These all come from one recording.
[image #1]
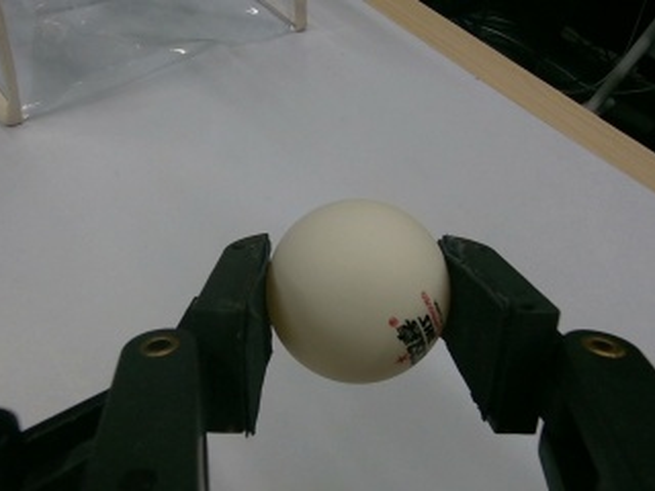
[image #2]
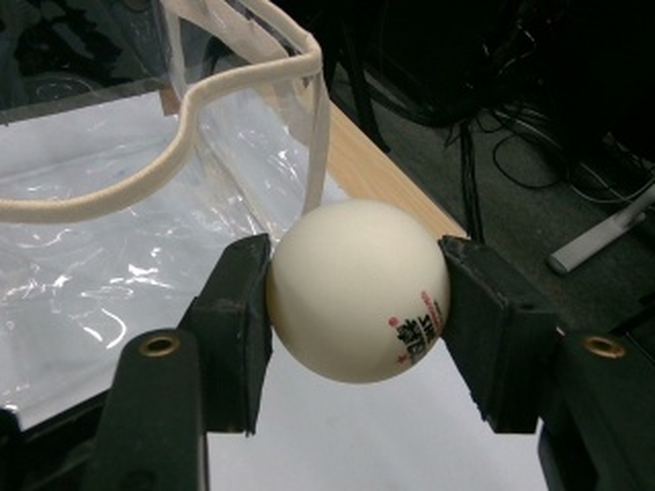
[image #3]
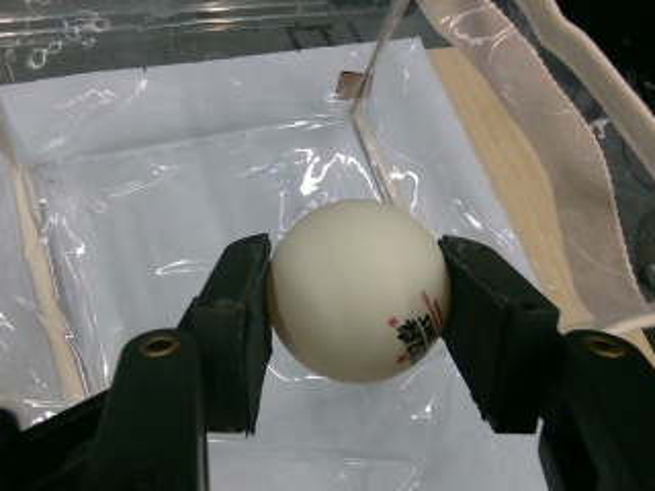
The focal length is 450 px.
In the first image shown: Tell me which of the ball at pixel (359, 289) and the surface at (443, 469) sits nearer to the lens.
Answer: The ball at pixel (359, 289)
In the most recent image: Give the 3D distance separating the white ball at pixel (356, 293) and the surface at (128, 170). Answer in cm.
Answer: 26.9 centimeters
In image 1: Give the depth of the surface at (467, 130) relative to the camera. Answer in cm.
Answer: 34.3 centimeters
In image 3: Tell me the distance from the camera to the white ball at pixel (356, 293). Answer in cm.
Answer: 7.9 centimeters
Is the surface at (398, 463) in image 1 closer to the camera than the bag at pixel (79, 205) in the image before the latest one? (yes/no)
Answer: No
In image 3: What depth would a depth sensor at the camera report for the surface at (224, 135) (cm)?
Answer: 32.7 centimeters
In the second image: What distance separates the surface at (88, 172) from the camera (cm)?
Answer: 38.9 centimeters
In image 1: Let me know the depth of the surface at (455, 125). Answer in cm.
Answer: 34.2 centimeters
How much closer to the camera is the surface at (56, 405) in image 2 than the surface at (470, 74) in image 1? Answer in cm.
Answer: 11.2 centimeters
